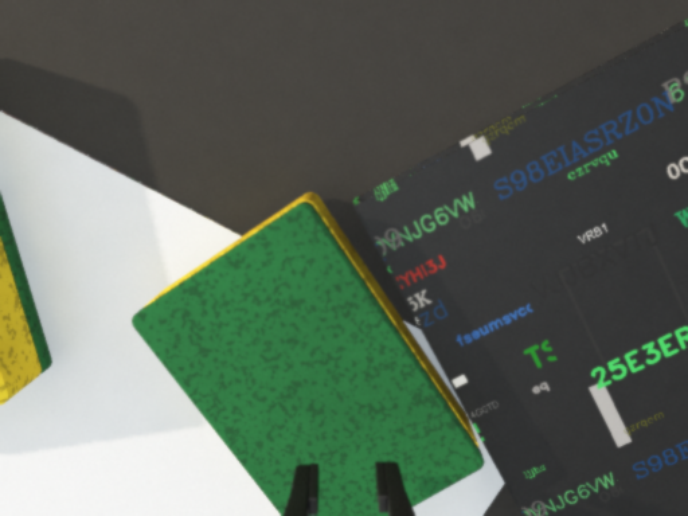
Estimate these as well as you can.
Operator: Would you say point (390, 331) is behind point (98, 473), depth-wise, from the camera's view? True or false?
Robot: False
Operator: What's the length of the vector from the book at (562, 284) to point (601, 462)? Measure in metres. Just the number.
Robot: 0.062
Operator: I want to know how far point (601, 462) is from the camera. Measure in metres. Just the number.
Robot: 0.188
